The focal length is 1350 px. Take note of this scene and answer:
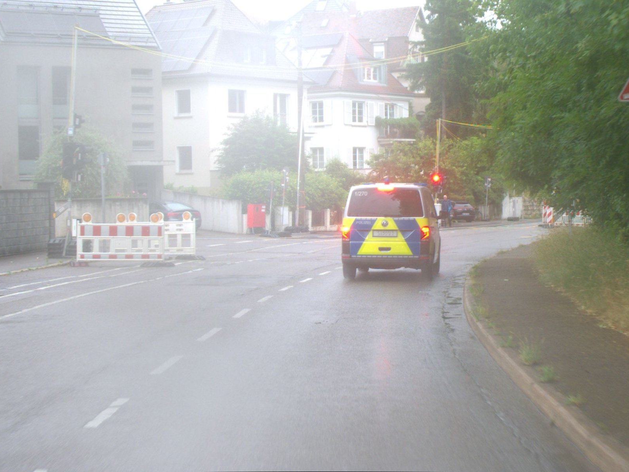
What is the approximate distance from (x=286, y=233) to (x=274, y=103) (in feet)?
69.3

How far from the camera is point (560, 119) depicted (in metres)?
18.6

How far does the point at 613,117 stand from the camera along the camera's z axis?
55.2 feet

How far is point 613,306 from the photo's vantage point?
1698cm

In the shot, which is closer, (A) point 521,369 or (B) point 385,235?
(A) point 521,369

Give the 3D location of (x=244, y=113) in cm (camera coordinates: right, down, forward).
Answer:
(-375, -656, 7256)

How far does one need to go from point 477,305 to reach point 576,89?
4434mm

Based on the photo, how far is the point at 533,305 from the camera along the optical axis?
738 inches

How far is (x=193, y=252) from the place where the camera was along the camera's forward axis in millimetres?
36719

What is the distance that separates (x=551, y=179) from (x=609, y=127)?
3.21 meters

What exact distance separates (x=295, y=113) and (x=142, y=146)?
48.7 ft

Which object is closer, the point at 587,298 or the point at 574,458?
the point at 574,458

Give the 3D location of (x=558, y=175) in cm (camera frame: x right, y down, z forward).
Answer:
(364, -90, 2011)

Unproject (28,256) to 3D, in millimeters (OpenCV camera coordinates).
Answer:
(-7160, 506, 33720)

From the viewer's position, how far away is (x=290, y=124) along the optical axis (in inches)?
2725

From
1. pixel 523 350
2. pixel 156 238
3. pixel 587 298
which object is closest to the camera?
pixel 523 350

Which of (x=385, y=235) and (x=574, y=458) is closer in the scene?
(x=574, y=458)

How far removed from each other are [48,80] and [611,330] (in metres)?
47.5

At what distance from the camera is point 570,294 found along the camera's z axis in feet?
70.2

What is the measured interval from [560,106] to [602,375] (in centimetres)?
810

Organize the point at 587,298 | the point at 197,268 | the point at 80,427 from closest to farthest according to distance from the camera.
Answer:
the point at 80,427 < the point at 587,298 < the point at 197,268

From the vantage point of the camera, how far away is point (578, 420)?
29.7ft

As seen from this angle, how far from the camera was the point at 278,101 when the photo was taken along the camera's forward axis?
75015 millimetres
